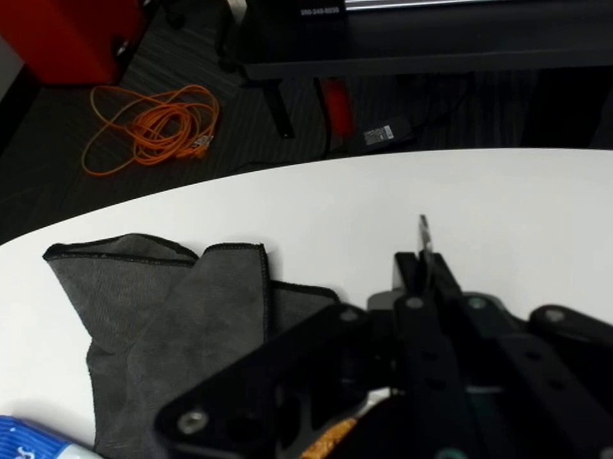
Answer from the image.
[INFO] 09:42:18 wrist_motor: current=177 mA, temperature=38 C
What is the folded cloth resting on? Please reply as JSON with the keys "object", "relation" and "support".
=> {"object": "folded cloth", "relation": "on", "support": "white tabletop"}
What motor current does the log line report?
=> 177 mA
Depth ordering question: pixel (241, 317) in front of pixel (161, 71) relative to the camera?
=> Yes
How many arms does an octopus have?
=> An octopus has eight arms.
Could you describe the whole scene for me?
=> A black robotic gripper reaches over a white tabletop with a curved edge, where a dark grey cloth lies beside part of a blue package. Beyond the table, an orange cord is coiled on a dark floor. A dark piece of furniture stands at the top, with something red in the upper left corner.
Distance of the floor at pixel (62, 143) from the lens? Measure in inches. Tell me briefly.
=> About 64.6 in.
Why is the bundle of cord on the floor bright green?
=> The bundle of cord on the floor is actually orange, not green.
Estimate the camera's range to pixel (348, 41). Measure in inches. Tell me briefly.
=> 14.0 in from the camera.
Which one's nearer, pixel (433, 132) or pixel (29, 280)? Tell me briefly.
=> Pixel (29, 280) is nearer.
